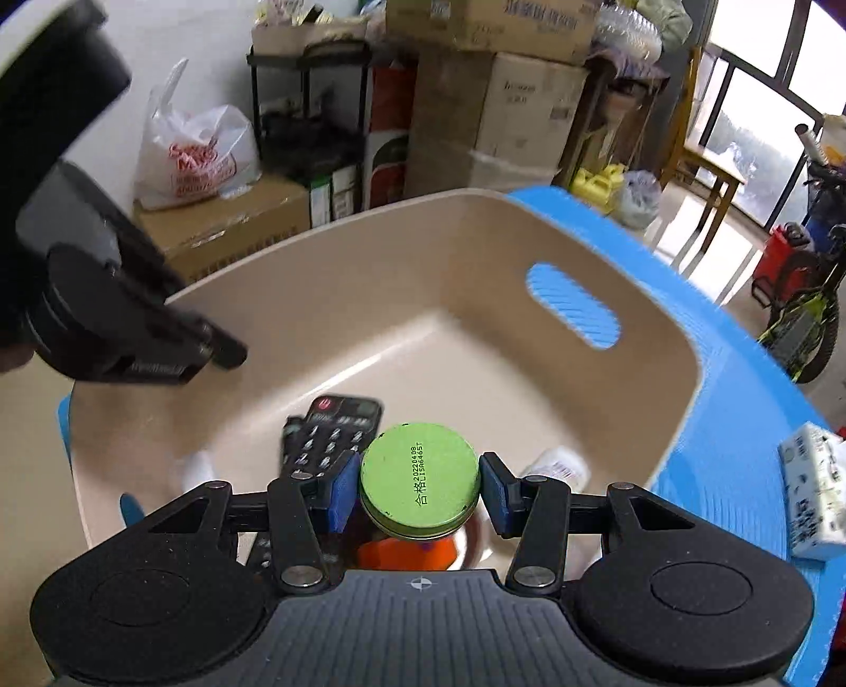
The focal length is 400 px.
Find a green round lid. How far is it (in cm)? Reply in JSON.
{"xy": [418, 471], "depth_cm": 12.5}
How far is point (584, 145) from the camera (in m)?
1.160
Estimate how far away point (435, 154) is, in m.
0.912
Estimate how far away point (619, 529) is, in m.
0.069
